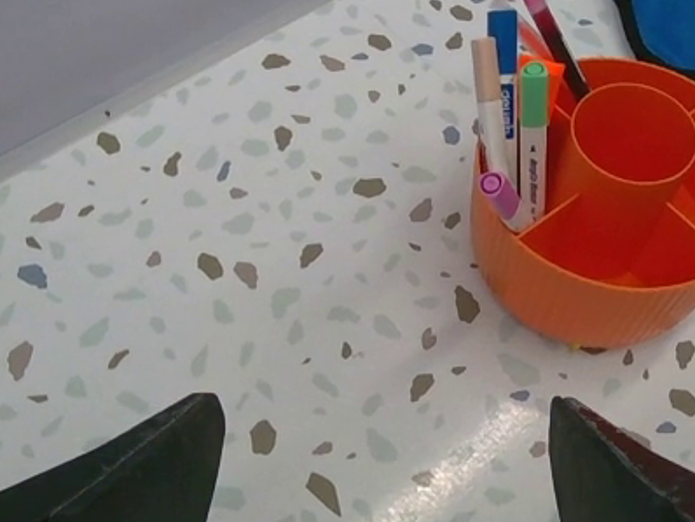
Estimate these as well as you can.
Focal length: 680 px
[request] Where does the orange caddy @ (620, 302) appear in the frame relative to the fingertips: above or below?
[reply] above
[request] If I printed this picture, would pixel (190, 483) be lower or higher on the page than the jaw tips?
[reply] lower
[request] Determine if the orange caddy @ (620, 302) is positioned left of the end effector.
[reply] no
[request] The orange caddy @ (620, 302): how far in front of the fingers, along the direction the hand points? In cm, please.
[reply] 13.4
